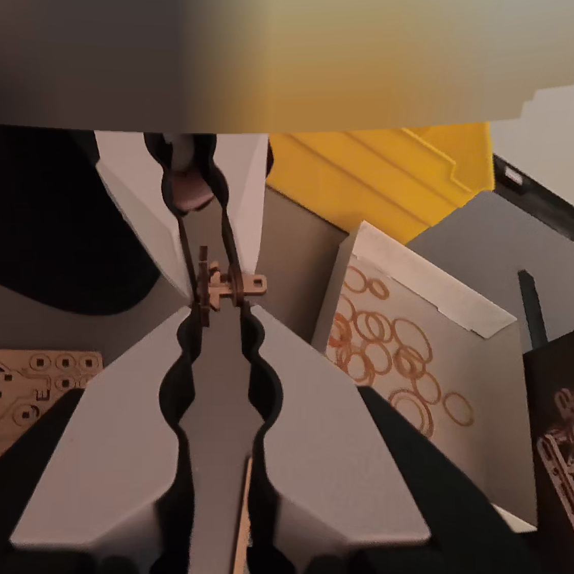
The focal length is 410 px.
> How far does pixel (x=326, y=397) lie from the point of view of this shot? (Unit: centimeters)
9.1 cm
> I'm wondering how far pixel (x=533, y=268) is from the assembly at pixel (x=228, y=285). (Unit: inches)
20.3 in
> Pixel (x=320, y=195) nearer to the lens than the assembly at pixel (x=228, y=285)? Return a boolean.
false
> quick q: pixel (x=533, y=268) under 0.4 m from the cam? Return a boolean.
false
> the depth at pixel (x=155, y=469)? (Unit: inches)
2.7 in
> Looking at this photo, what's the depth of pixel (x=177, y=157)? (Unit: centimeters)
21.6 cm
